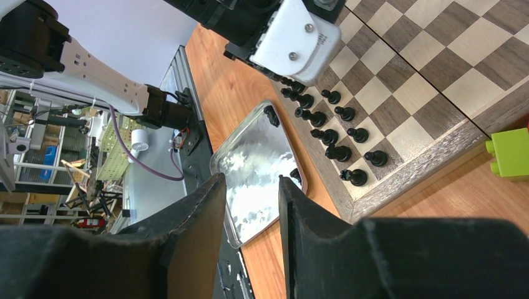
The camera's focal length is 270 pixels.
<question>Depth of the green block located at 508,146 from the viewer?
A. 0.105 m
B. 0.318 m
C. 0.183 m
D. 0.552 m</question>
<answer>C</answer>
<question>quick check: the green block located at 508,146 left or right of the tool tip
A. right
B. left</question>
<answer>A</answer>
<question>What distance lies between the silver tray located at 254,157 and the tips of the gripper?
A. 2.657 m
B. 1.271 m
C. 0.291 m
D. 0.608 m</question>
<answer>C</answer>
